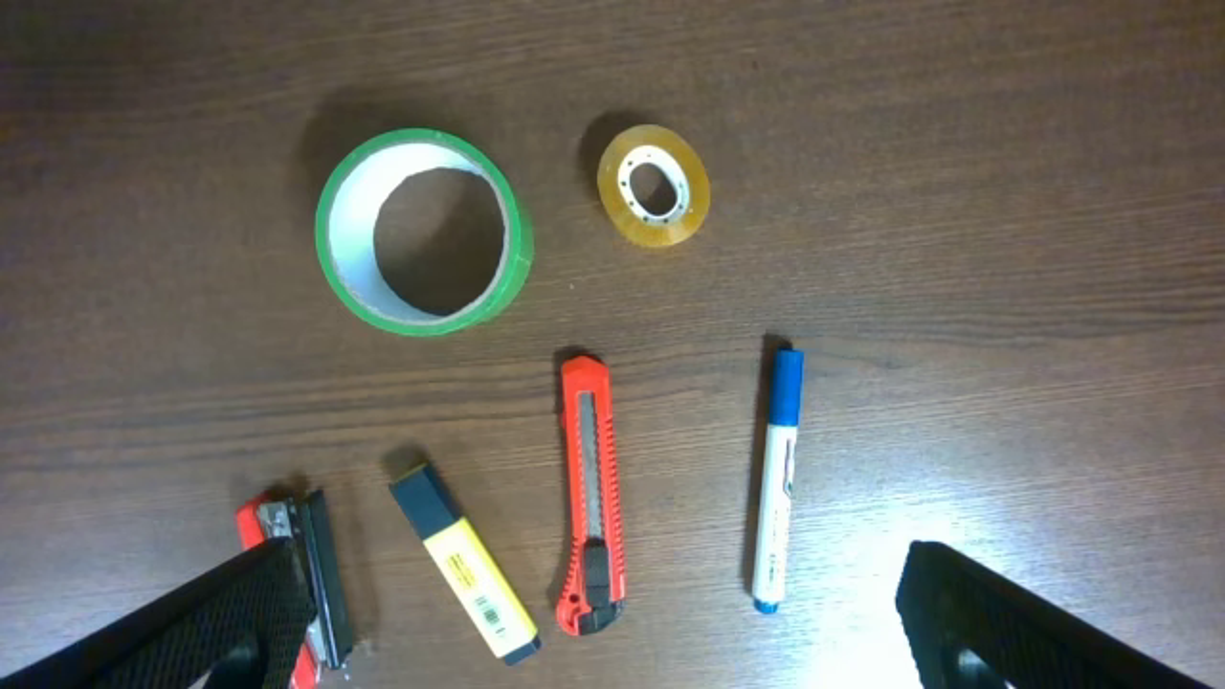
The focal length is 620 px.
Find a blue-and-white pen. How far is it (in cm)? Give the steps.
Location: (789, 360)
Edges: (766, 613), (789, 350)
Span in pixels = √((789 − 766)² + (613 − 350)²) = 264 px
Physical span ≈ 13.8 cm
Distance from the camera = focal length × physical span ÷ span in pixels = 620 × 13.8 ÷ 264 = 32.4 cm
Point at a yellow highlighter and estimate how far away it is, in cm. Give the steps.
Location: (466, 563)
Edges: (446, 578), (487, 552)
Span in pixels = √((487 − 446)² + (578 − 552)²) = 49 px
Physical span ≈ 2.5 cm
Distance from the camera = focal length × physical span ÷ span in pixels = 620 × 2.5 ÷ 49 = 31.6 cm
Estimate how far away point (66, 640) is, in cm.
33.9
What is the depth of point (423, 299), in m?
0.322
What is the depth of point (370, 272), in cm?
30.6
